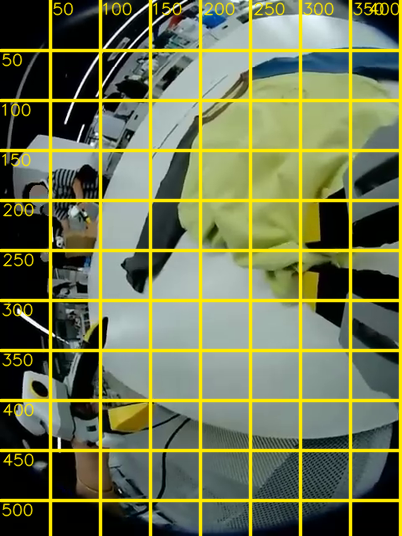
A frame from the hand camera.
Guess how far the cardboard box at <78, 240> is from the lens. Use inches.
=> 38.2
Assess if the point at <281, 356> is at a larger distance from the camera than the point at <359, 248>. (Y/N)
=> Y.
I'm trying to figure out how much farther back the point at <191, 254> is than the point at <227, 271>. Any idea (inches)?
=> 1.6
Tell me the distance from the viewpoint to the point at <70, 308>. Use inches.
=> 160.7
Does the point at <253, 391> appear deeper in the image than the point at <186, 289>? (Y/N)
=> N.
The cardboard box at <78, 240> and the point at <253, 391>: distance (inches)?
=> 53.0
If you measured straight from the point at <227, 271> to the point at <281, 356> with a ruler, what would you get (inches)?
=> 3.7
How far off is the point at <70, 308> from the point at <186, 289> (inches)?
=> 245.9
